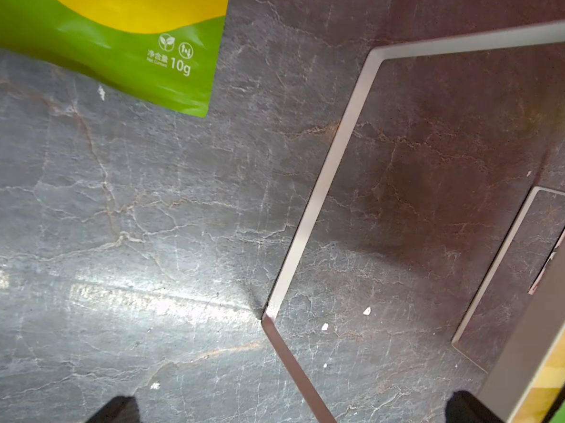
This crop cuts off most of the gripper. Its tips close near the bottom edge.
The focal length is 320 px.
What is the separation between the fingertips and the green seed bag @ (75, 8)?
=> about 17.6 cm
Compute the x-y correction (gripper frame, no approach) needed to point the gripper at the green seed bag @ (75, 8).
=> left: 9.5 cm and up: 10.5 cm
